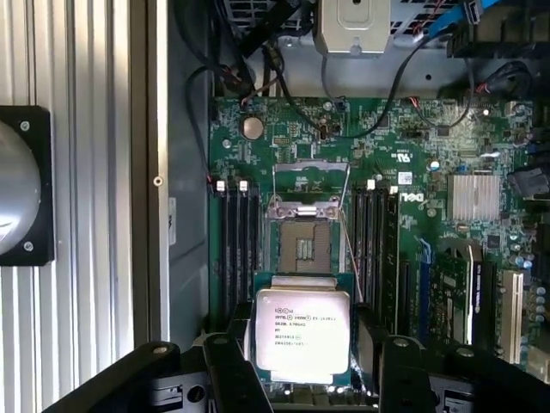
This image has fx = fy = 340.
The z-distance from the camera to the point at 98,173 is 34.6 cm.
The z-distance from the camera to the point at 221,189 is 30.3 cm.
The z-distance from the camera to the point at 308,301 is 13.7 cm.
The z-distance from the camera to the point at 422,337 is 32.3 cm.
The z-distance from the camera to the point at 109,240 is 35.0 cm.
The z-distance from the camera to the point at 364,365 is 11.8 cm.
